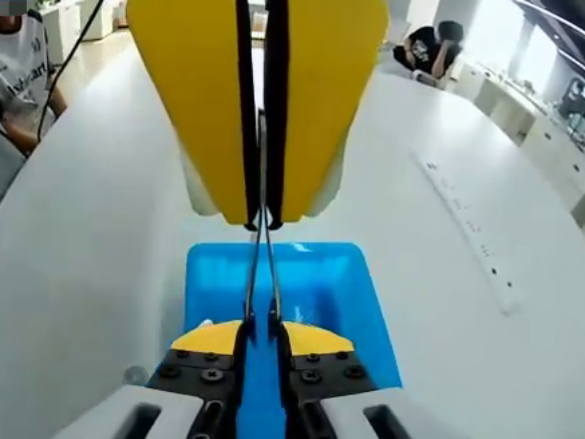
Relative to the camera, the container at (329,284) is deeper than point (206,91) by 7.2 in.
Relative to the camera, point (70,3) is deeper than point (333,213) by 57.6 in.
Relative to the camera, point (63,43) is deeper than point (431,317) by 63.8 in.
